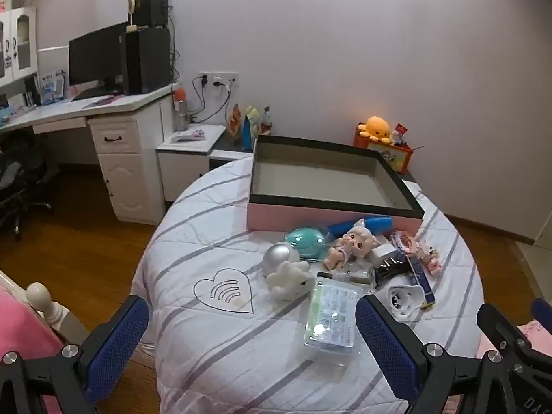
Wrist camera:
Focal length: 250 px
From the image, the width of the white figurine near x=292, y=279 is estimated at 1.9 inches.
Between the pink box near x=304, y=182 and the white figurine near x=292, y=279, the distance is 10.3 inches.
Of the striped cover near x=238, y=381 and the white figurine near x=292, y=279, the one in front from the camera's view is the striped cover.
